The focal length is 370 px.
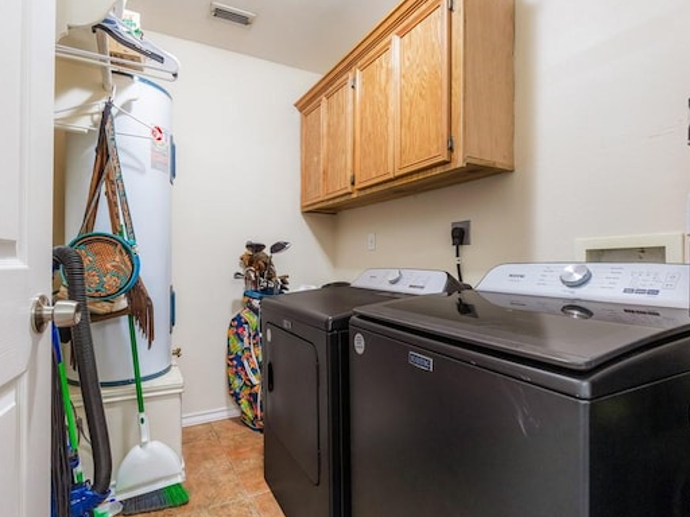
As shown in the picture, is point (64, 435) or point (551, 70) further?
point (551, 70)

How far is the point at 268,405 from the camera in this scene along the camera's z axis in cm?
174

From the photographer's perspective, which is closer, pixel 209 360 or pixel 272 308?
pixel 272 308

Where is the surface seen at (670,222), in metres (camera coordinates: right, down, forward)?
(1.03, -0.11, 1.25)

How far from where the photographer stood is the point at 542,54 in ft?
5.23

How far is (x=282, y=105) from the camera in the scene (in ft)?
9.40

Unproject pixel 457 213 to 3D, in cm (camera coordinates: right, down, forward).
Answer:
(58, -23, 197)

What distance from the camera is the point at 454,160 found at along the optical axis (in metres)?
1.56

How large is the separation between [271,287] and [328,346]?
1.44 metres

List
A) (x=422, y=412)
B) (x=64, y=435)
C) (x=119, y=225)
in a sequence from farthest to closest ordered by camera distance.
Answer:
(x=119, y=225) → (x=64, y=435) → (x=422, y=412)

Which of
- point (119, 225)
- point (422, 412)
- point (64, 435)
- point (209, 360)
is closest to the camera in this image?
point (422, 412)

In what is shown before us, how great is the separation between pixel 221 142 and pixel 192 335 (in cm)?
138

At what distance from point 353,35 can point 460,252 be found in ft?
5.39

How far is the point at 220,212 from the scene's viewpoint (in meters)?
2.63

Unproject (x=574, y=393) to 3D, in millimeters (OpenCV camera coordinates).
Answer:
(342, 203, 575)

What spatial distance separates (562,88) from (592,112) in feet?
0.55

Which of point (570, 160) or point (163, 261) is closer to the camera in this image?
point (570, 160)

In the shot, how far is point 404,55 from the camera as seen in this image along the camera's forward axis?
1.78m

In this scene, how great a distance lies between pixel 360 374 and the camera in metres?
1.10

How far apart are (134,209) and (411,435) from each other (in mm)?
1580

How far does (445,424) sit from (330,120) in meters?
2.06

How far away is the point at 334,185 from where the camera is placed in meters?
2.39

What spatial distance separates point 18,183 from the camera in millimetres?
600
